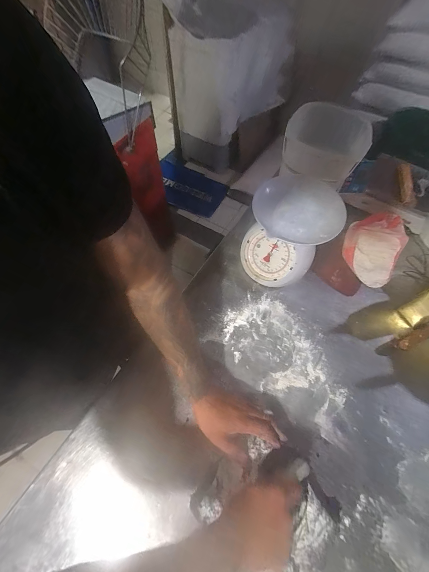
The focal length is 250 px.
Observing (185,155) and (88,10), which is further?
(185,155)

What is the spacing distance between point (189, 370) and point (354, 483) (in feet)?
1.265

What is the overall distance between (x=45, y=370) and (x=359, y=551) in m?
0.683

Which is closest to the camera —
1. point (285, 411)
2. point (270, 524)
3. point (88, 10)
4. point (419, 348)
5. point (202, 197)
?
point (270, 524)

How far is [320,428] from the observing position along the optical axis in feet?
1.699

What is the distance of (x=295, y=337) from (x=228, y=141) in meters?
1.633

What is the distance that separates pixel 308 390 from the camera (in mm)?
553

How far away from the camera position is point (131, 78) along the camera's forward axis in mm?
977

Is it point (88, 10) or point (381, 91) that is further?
point (381, 91)

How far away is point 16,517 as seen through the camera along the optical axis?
435 mm

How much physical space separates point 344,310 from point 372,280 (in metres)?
0.101

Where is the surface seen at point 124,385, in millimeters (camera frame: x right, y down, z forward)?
(-216, 237, 604)

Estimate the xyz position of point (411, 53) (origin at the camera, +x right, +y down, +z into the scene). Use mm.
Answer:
(905, -1066, 1159)

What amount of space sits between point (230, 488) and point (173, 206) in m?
1.639

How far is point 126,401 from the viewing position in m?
0.585

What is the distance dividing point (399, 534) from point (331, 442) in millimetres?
166

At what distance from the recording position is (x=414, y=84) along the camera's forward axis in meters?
1.230

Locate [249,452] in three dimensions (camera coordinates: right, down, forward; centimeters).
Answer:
(6.1, 28.9, 43.8)

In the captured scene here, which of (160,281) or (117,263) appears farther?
(160,281)

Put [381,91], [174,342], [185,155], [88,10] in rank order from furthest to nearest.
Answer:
1. [185,155]
2. [381,91]
3. [88,10]
4. [174,342]

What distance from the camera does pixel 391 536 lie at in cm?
44.5

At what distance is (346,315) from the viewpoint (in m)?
0.625

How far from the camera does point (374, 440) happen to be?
512 mm
